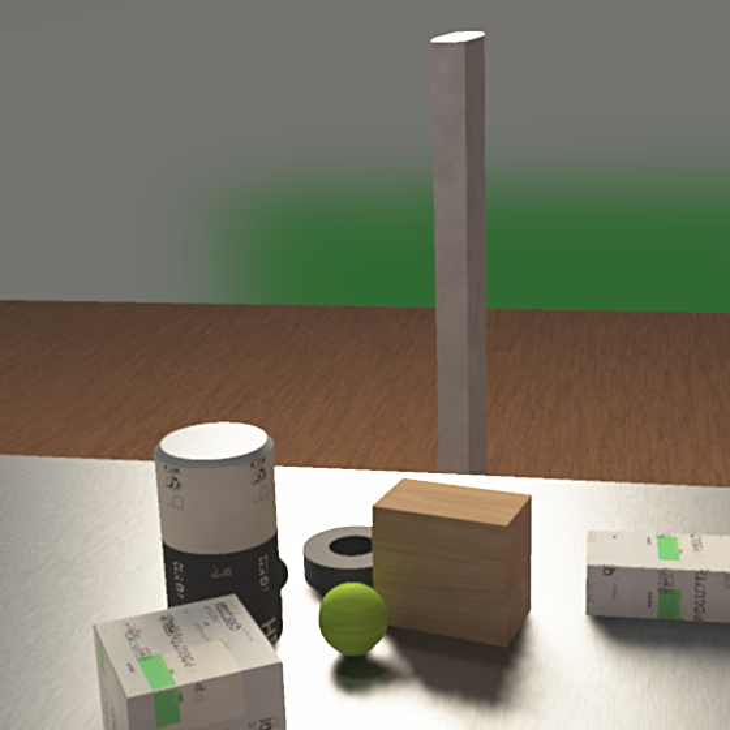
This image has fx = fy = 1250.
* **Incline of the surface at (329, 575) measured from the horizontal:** 90°
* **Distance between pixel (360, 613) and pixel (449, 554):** 6cm
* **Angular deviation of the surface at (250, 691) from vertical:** 0°
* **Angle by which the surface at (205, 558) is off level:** 90°
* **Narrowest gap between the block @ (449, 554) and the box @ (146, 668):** 10cm
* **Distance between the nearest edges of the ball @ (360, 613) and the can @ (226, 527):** 2cm
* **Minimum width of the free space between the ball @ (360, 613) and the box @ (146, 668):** 5cm
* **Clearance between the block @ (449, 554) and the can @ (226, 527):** 5cm
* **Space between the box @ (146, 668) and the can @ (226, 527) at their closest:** 3cm
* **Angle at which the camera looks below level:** 16°
